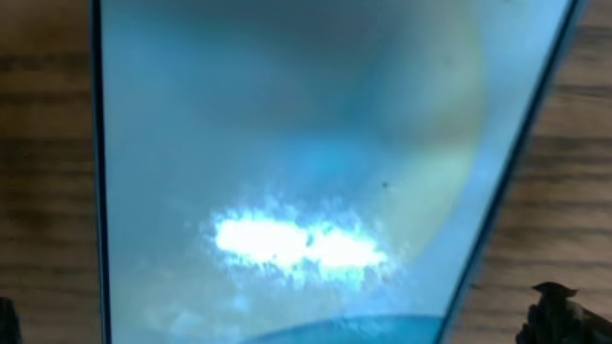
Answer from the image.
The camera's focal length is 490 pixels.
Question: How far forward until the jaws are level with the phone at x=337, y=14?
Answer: Around 0.5 in forward.

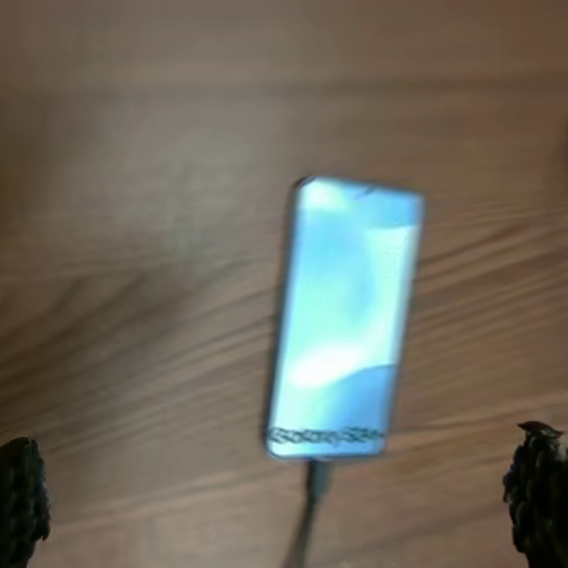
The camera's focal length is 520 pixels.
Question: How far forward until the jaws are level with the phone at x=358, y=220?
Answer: Around 7.9 in forward.

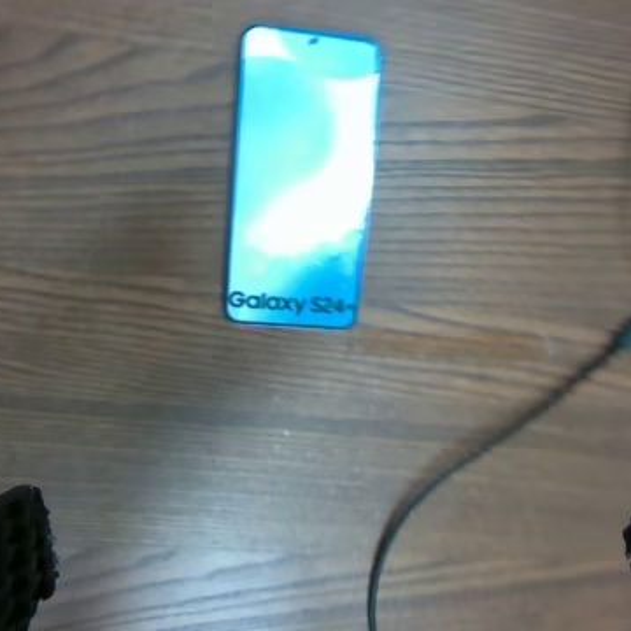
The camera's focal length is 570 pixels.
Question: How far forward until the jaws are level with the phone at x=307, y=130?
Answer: Around 9.7 in forward.

